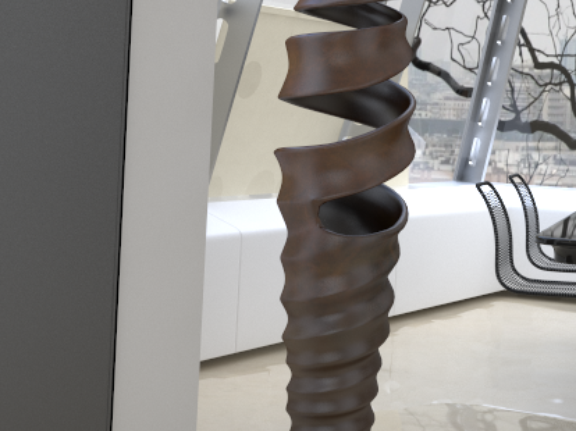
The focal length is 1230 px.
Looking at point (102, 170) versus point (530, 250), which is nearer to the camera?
point (102, 170)

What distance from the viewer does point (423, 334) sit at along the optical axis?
22.7 feet

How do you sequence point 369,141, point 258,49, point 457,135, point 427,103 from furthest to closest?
point 457,135, point 427,103, point 258,49, point 369,141

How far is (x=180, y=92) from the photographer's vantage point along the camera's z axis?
3762mm

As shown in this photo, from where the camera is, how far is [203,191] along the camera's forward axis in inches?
154

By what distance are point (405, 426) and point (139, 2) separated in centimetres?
219

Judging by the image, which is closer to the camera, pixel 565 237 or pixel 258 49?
pixel 565 237

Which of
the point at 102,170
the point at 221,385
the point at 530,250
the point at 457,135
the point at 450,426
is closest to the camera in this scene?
the point at 102,170

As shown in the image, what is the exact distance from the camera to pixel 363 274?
421cm

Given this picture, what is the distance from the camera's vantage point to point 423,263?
24.3 ft

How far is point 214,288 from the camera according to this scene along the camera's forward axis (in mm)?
5675

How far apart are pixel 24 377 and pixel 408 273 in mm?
4186

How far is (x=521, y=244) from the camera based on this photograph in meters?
8.36

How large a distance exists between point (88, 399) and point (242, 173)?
124 inches

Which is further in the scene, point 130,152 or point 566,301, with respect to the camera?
point 566,301

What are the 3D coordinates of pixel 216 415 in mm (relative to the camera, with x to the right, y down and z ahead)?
(-285, 785, 4930)

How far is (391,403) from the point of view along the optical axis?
529 centimetres

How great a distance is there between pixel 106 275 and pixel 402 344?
3.31 meters

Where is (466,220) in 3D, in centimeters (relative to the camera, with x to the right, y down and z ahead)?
(112, 3, 784)

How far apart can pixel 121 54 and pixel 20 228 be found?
1.98 ft

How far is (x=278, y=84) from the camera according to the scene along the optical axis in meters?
6.50

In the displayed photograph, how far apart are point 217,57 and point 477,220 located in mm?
2661

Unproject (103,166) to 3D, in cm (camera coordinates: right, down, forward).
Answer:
(-52, -14, 348)
